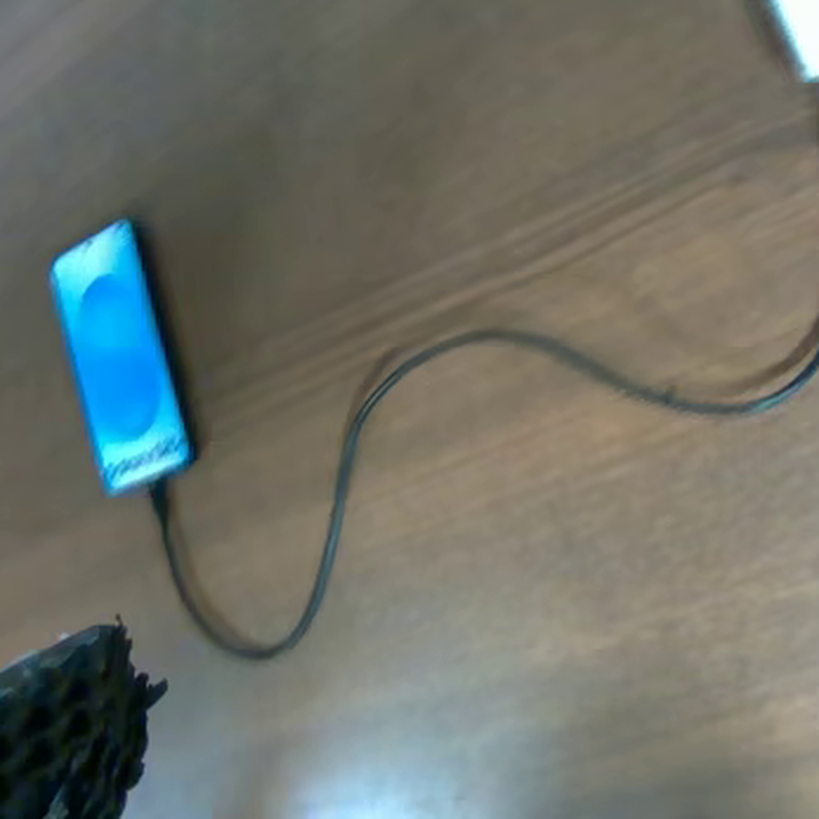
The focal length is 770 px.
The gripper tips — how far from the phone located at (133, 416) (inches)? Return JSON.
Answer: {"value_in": 17.2}
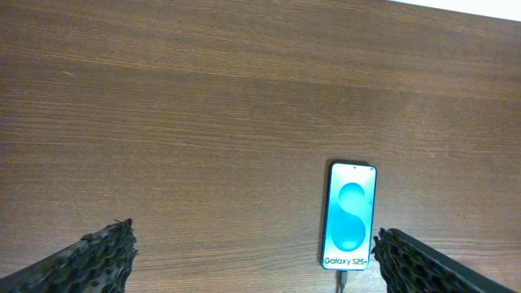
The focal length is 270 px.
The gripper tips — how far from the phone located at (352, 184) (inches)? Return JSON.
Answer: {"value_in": 13.1}
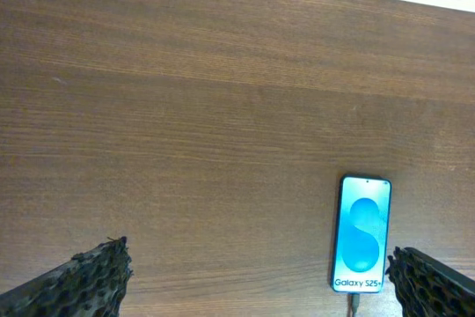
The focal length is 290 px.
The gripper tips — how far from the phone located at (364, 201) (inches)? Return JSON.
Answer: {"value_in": 13.0}
